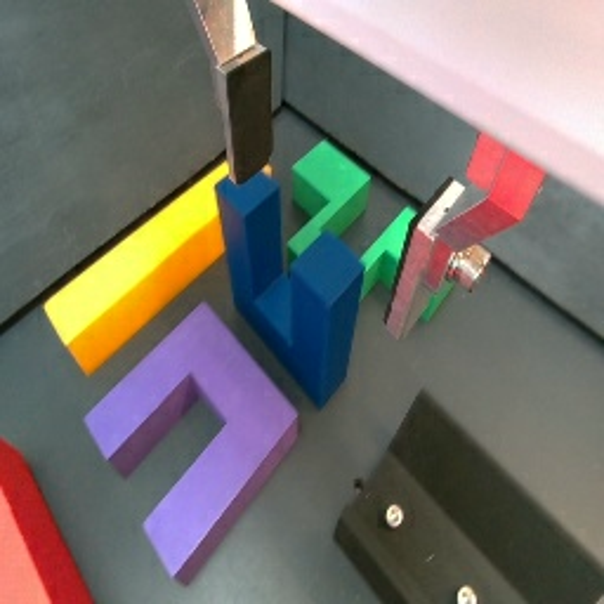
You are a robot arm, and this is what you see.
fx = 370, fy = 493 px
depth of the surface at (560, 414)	0.272 metres.
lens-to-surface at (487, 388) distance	0.282 metres.
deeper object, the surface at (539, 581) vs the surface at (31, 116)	The surface at (31, 116).
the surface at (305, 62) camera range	0.422 metres.
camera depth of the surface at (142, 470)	0.254 metres.
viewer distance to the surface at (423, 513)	0.236 metres.
